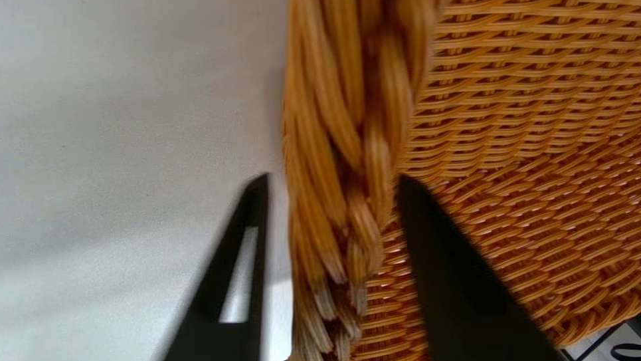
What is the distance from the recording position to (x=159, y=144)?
5.72 inches

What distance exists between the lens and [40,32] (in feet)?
0.360

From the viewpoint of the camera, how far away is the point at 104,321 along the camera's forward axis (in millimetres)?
191

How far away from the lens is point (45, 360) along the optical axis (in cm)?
19.1

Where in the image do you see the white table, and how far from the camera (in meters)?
(42,160), 0.131 meters

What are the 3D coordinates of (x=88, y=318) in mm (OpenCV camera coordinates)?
(-105, 62, 185)

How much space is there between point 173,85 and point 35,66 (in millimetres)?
37

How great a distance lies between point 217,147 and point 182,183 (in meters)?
0.020

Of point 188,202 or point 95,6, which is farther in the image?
point 188,202

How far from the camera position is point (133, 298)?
18.9cm

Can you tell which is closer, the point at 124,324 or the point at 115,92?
the point at 115,92

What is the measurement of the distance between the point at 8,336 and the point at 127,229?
7.5 cm

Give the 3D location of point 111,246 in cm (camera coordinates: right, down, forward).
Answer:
(-8.2, 2.6, 16.5)

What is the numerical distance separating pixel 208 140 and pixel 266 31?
0.043m

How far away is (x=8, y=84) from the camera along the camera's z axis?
0.373ft

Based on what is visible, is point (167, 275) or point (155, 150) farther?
point (167, 275)

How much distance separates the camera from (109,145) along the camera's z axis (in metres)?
0.138

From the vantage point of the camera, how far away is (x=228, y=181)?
0.554ft
